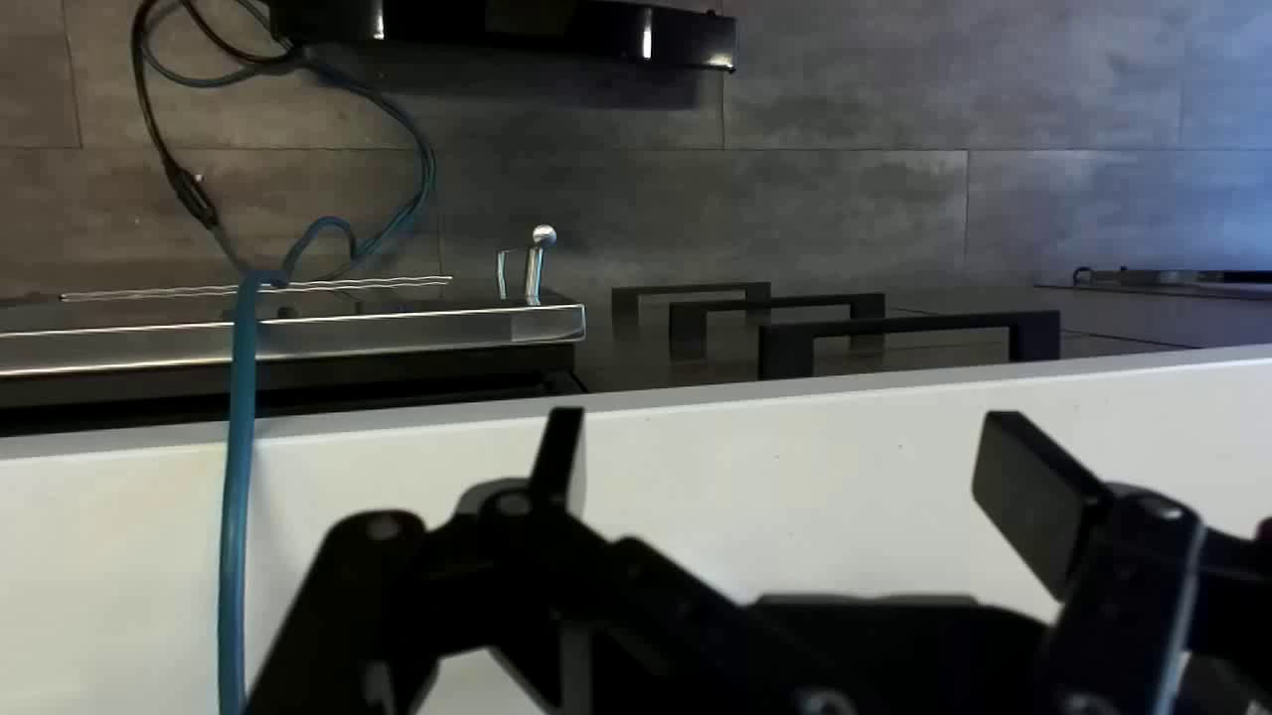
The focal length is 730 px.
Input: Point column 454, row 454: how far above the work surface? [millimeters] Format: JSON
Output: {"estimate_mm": 0}
